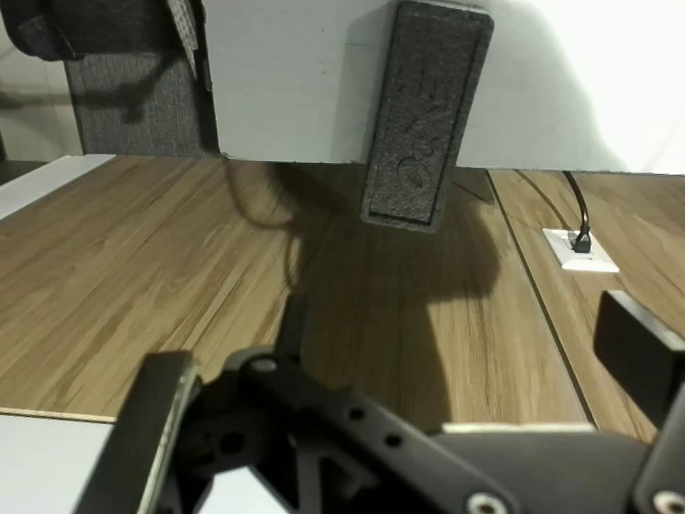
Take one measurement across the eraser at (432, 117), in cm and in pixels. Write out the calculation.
Real size ≈ 5.2 cm
Edges: (377, 107), (466, 123)
Apparent size = sqrt((466 - 377)^2 + (123 - 107)^2) = 90 px
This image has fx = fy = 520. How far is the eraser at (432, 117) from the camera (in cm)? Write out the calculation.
Depth = focal length * real size / apparent size = 520 * 5.2 / 90 = 30.0 cm
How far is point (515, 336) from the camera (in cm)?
65.1
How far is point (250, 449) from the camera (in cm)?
11.6
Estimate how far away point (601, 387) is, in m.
0.57
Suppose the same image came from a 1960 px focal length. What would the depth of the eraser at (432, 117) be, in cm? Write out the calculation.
Depth = focal length * real size / apparent size = 1960 * 5.2 / 90 = 113.2 cm
